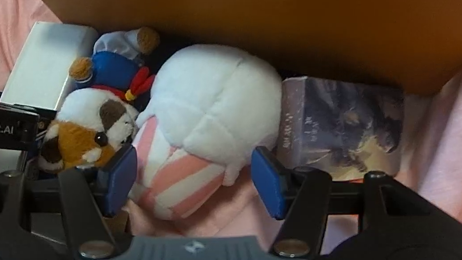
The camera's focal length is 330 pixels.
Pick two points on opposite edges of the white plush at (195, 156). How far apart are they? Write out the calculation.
Actual span ~ 10.5 cm
Opposite edges: (168, 220), (241, 49)
Span in pixels = sqrt((241 - 168)**2 + (220 - 49)**2) = 186 px
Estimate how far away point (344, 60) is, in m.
0.182
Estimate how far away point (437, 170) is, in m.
0.138
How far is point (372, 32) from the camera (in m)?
0.151
